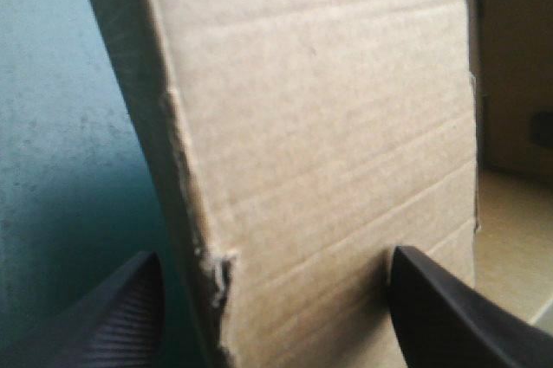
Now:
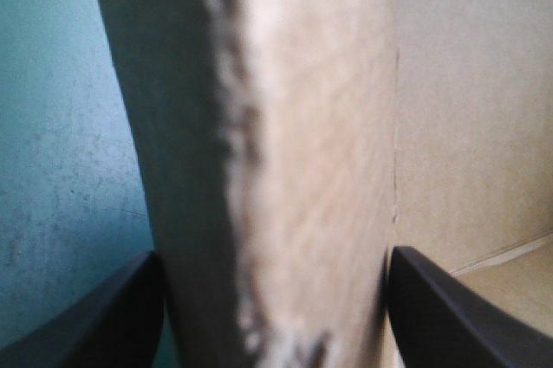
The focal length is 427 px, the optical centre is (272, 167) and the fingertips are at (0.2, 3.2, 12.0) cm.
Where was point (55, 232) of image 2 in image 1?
[5, 229]
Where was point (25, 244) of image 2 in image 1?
out of view
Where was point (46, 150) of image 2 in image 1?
out of view
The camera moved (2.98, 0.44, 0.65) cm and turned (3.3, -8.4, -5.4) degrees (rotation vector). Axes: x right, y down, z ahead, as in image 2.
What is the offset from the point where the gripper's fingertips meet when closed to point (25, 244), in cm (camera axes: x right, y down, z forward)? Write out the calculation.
In image 1: out of view, so can't triangulate
Estimated depth ~ 29.0 cm
Right of the camera ~ -16.6 cm
Down from the camera ~ 5.2 cm
From the fingertips = (right, down, depth) - fingertips = (-16.6, 5.2, 29.0) - (0.2, 3.2, 12.0) = (-16.8, 2.0, 17.0) cm
Between the fingers? no
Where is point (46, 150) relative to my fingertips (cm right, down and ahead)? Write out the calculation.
In image 1: out of view, so can't triangulate
Estimated depth ~ 31.0 cm
Right of the camera ~ -16.2 cm
Down from the camera ~ -1.2 cm
From the fingertips = (right, down, depth) - fingertips = (-16.2, -1.2, 31.0) - (0.2, 3.2, 12.0) = (-16.4, -4.4, 19.0) cm
Between the fingers? no
